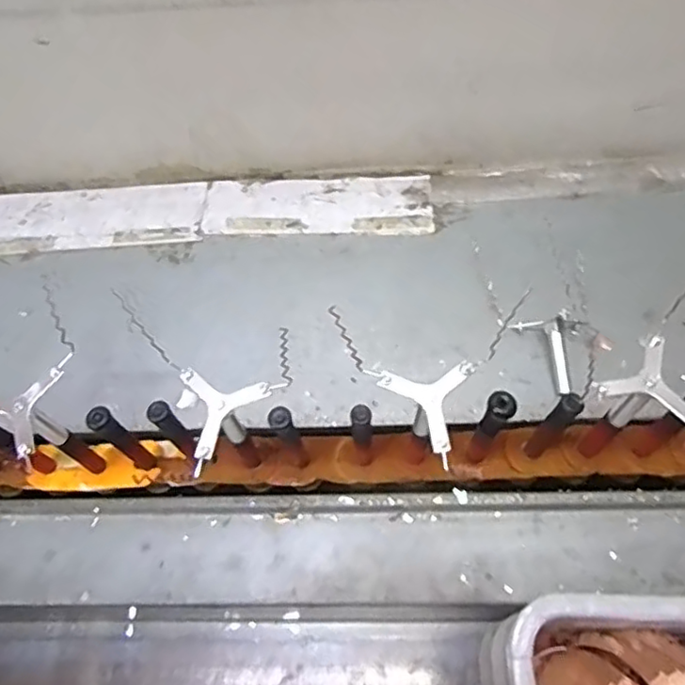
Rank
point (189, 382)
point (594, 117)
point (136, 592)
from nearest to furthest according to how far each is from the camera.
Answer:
point (189, 382), point (136, 592), point (594, 117)

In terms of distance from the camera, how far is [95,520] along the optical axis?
62.8 centimetres

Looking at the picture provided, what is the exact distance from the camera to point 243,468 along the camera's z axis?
0.617 metres

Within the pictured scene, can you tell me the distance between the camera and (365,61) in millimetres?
638

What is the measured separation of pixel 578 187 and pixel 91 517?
2.242ft

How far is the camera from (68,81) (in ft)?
2.180

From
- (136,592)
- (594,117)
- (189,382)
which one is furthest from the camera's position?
(594,117)

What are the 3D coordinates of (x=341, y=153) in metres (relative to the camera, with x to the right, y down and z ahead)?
(-0.003, -0.247, 0.776)

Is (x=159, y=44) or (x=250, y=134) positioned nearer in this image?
(x=159, y=44)

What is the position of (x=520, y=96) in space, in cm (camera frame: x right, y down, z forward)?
(21.1, -29.2, 70.3)

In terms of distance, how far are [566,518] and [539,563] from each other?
0.165 ft

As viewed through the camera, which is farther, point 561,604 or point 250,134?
point 250,134

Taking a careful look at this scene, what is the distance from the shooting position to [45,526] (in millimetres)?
622

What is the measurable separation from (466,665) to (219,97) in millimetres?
700

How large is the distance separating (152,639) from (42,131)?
0.617 meters

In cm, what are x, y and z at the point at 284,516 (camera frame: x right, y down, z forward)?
(-5.7, 16.4, 62.4)

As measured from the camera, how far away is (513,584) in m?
0.594

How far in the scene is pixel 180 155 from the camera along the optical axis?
2.566 ft

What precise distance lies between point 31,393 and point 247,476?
0.223m

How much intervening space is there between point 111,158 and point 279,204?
0.235 metres

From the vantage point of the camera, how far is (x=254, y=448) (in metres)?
0.626

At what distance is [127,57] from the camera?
64.8cm
